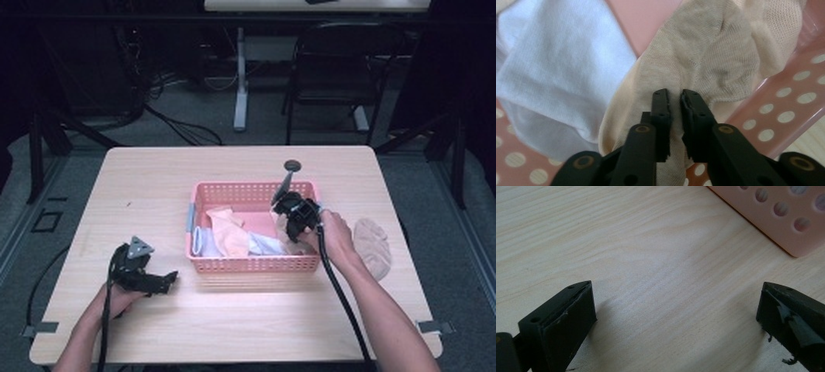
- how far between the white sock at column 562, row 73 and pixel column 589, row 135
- 1.6 inches
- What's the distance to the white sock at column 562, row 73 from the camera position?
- 3.8 inches
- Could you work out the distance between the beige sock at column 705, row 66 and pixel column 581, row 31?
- 3.0 inches
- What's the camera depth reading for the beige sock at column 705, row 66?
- 3.7 inches
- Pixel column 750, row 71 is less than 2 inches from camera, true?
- No
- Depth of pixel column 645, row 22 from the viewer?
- 4.5 inches
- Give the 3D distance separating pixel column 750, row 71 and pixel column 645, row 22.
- 2.9 inches
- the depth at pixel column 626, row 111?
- 3.7 inches
